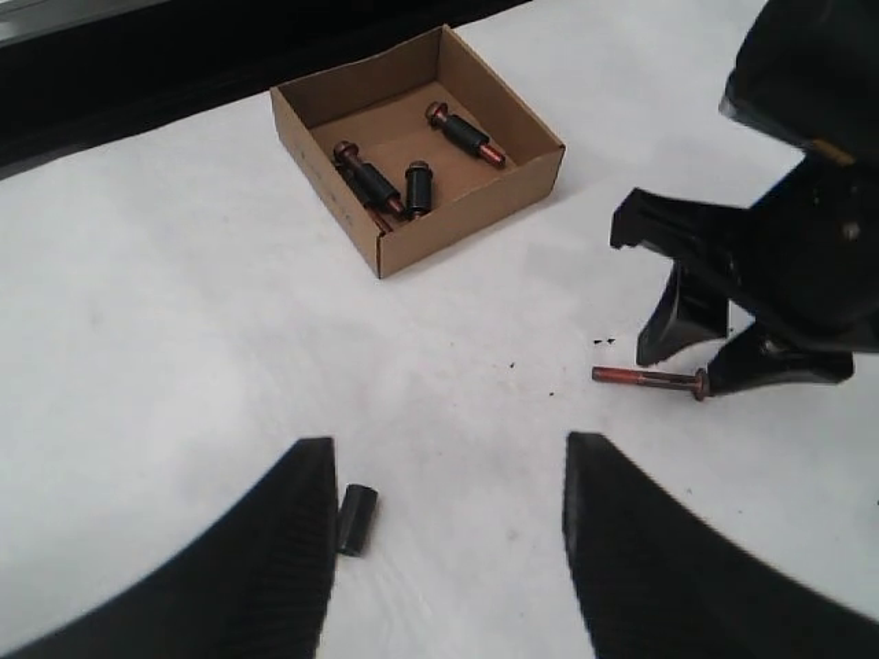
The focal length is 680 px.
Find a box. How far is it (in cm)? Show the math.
Pixel: (371, 102)
Opposite edges: (316, 189), (511, 91)
Size in the image = √((511 − 316)² + (189 − 91)²) = 218 px
Real size ≈ 15.5 cm
Distance = focal length × real size ÷ size in the image = 680 × 15.5 ÷ 218 = 48.3 cm
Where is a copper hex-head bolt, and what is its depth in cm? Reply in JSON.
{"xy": [462, 133], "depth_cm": 50.6}
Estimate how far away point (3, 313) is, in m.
0.42
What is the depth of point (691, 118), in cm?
55.2
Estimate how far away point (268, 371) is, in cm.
41.2
